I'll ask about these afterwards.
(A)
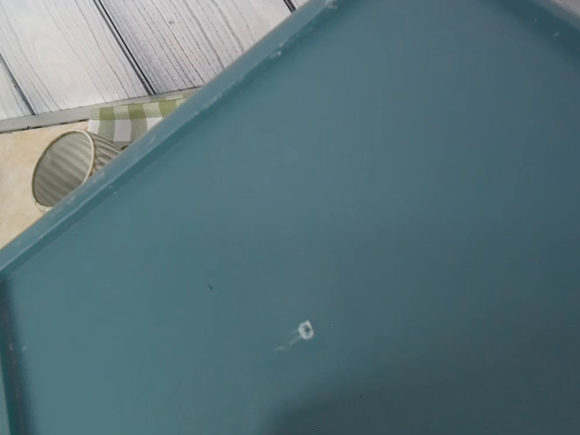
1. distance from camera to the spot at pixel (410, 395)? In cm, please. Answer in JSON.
{"result_cm": 8.8}
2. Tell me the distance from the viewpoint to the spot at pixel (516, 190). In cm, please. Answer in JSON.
{"result_cm": 10.4}
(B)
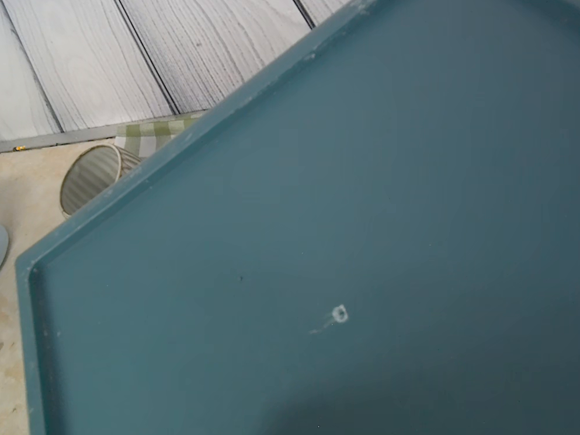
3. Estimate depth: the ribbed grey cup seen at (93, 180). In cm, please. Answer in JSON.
{"result_cm": 39.8}
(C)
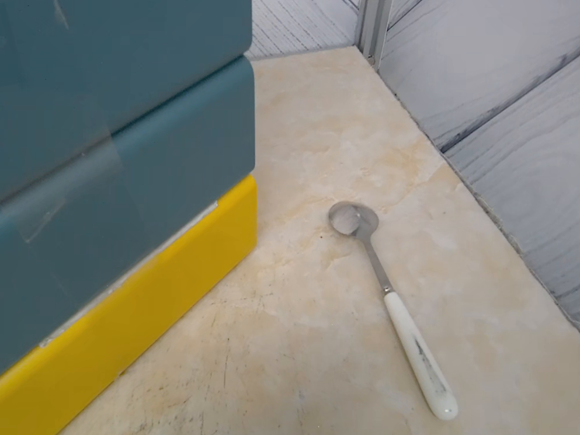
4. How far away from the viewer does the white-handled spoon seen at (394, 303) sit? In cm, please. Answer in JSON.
{"result_cm": 28.1}
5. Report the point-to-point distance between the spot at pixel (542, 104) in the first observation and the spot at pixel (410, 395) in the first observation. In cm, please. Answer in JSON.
{"result_cm": 7.9}
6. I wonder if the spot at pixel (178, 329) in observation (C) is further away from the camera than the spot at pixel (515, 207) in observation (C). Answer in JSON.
{"result": false}
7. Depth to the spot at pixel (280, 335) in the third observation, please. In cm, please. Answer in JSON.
{"result_cm": 26.9}
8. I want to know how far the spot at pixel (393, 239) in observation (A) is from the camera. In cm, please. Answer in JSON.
{"result_cm": 10.6}
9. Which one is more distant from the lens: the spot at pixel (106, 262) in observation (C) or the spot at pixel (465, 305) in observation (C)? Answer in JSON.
{"result": "spot at pixel (465, 305) in observation (C)"}
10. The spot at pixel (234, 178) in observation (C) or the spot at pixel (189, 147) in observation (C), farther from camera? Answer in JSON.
{"result": "spot at pixel (234, 178) in observation (C)"}
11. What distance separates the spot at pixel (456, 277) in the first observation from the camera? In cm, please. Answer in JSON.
{"result_cm": 9.8}
